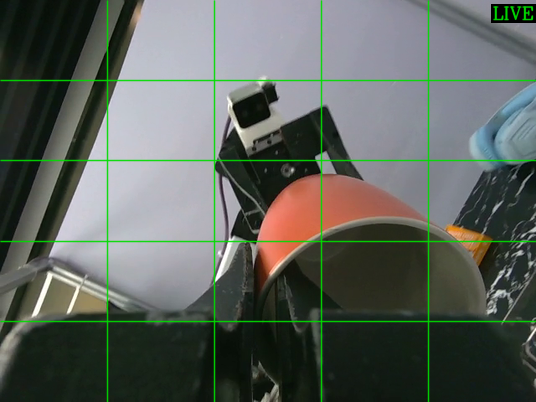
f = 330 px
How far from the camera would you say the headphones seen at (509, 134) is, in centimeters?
59.2 cm
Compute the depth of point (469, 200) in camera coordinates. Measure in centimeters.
78.2 cm
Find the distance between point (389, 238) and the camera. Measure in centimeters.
16.2 cm
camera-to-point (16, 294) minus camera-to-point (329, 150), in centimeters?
215.4 cm
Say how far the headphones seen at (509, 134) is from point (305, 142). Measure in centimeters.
44.6 cm
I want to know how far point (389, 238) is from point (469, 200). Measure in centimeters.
74.8 cm
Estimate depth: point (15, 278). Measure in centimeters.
78.4 cm
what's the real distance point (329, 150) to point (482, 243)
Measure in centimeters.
47.1 cm
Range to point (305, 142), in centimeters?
39.1 cm
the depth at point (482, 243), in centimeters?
64.5 cm
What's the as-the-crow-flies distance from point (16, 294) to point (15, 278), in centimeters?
227.3 cm
